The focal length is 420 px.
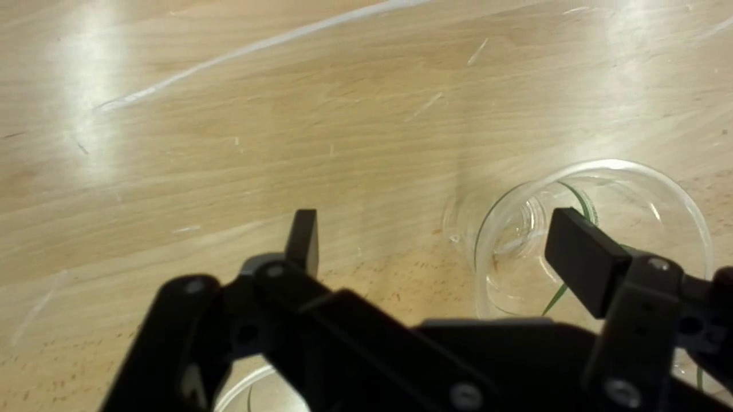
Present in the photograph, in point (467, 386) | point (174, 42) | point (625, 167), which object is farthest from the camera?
point (625, 167)

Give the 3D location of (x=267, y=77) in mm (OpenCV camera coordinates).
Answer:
(-60, -72, 244)

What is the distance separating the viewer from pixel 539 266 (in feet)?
0.905

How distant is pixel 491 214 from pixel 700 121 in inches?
5.54

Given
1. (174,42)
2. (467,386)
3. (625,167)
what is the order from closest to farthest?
(467,386) < (174,42) < (625,167)

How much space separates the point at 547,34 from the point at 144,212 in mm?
263

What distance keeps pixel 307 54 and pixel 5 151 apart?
0.605ft

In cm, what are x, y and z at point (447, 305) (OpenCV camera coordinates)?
(5.1, 6.9, 27.8)

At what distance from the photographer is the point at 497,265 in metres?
0.274

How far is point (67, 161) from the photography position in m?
0.246

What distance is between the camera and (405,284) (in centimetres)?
27.3

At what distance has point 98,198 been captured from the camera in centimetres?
25.1

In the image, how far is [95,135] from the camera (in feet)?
0.803

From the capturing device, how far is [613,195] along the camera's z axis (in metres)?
0.268

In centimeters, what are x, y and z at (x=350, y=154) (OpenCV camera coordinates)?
(-1.2, -2.9, 25.5)

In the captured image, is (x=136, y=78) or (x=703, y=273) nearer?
(x=136, y=78)

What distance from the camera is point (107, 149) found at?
0.808ft

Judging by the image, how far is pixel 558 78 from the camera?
25.2 cm

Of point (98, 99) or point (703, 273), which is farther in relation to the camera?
point (703, 273)

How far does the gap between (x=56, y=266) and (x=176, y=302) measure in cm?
21.6

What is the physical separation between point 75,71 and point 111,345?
0.554 ft

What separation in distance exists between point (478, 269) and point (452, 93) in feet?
0.373
